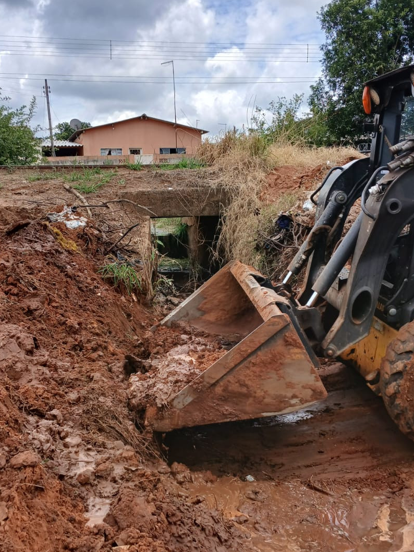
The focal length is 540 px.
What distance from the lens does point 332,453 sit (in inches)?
166

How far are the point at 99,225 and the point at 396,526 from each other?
17.3ft

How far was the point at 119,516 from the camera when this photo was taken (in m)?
2.80

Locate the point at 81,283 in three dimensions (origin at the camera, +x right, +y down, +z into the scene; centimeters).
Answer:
(-136, 9, 579)

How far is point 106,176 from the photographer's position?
32.1ft

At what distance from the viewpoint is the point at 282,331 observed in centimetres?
353

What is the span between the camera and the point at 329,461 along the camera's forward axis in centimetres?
414

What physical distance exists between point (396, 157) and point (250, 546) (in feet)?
9.00

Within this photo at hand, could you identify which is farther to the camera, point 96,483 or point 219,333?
point 219,333

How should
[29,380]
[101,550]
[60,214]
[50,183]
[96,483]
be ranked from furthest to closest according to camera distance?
1. [50,183]
2. [60,214]
3. [29,380]
4. [96,483]
5. [101,550]

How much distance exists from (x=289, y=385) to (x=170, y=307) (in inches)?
175

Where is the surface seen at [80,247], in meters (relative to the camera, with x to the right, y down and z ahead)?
(-1.54, -0.34, 6.55)

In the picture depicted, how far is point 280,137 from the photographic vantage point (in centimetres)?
1179

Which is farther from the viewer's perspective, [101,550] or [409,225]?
[409,225]

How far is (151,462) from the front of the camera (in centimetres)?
376

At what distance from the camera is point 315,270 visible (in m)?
5.10

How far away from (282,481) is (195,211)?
21.4 ft

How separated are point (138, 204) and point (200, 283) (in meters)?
2.24

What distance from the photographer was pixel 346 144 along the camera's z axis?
17.2 metres

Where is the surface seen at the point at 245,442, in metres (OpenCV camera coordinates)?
(0.32, 1.36, 4.32)

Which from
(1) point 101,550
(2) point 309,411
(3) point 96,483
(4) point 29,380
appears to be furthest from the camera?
(2) point 309,411

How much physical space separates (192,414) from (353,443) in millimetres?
1557
